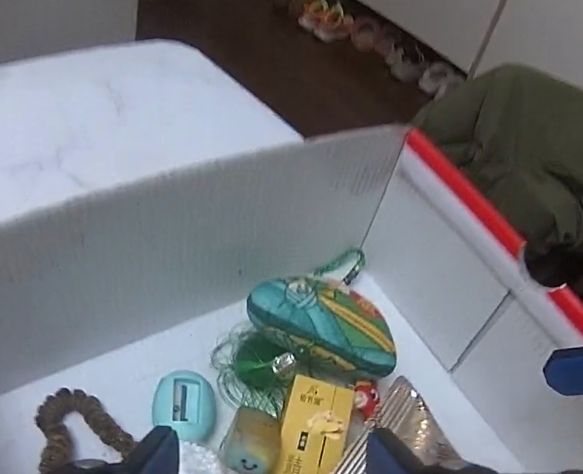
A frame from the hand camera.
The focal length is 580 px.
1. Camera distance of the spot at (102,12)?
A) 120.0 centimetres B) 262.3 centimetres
A
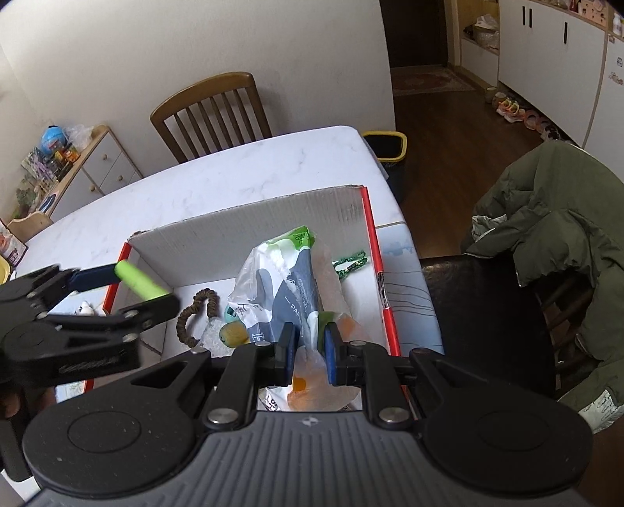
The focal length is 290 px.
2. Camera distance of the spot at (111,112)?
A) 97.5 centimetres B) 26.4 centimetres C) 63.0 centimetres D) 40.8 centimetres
A
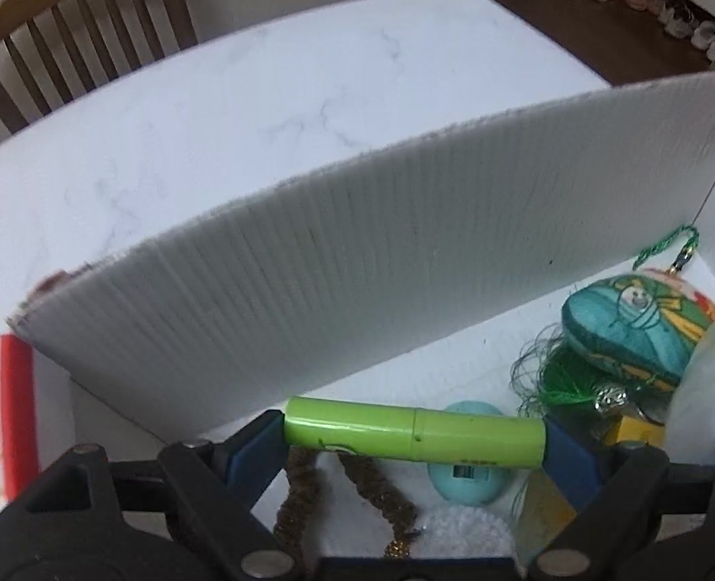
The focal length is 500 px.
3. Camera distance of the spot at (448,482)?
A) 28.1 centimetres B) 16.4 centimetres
B
